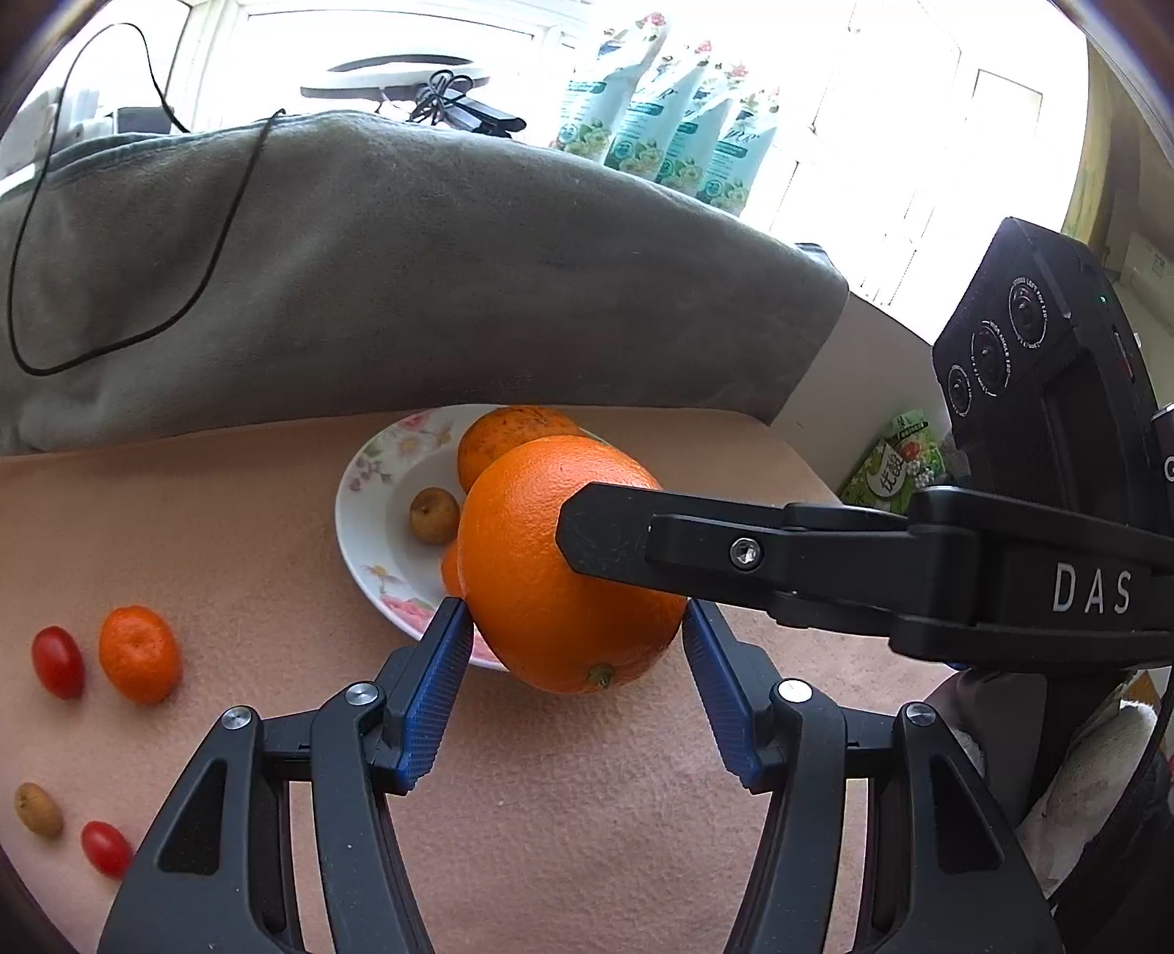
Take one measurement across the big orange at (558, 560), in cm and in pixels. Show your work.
Real size ≈ 6.7 cm
Opposite edges: (530, 439), (589, 692)
Apparent size = √((589 - 530)² + (692 - 439)²) = 260 px
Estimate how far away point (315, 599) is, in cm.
17.9
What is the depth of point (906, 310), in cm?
145.9
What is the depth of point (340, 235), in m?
0.172
